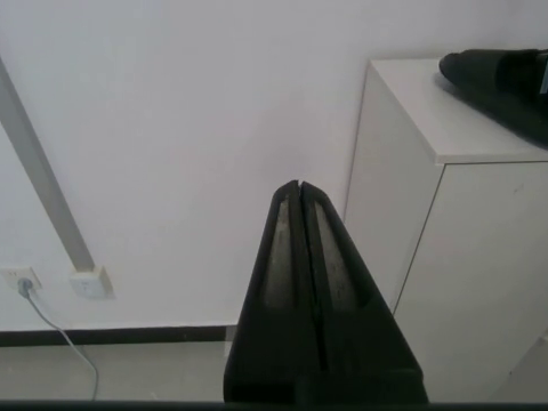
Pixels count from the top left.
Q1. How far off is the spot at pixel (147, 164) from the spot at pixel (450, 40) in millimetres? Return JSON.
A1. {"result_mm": 528}

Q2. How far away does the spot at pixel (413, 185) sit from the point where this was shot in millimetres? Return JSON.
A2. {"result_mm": 404}

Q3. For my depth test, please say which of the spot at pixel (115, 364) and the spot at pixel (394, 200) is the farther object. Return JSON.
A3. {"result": "spot at pixel (115, 364)"}

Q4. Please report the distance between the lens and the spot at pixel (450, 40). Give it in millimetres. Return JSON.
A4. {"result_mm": 570}

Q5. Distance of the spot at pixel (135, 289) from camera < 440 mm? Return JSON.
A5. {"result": false}

